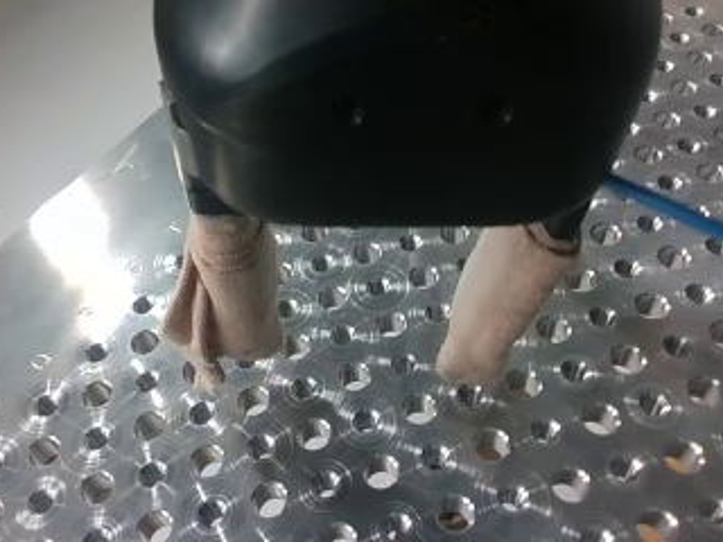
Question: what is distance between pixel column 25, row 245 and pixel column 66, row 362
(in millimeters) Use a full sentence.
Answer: The actual distance between pixel column 25, row 245 and pixel column 66, row 362 is close to 55 millimeters.

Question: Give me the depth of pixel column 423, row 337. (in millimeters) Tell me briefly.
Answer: The depth of pixel column 423, row 337 is 193 millimeters.

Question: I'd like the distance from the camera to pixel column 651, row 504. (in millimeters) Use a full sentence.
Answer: In this image, the depth of pixel column 651, row 504 is roughly 159 millimeters.

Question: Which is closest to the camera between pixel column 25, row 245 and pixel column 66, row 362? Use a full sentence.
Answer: Comparing how far pixel column 25, row 245 and pixel column 66, row 362 are from the camera, the nearer is pixel column 66, row 362.

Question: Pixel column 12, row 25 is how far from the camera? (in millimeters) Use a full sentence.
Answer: Along the camera's viewing axis, pixel column 12, row 25 is 324 millimeters out.

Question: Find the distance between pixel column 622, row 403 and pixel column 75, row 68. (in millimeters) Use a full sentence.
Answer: The direct distance between pixel column 622, row 403 and pixel column 75, row 68 works out to 255 millimeters.

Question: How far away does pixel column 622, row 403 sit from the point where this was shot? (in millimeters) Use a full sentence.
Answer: Measured from the camera, pixel column 622, row 403 is 176 millimeters away.

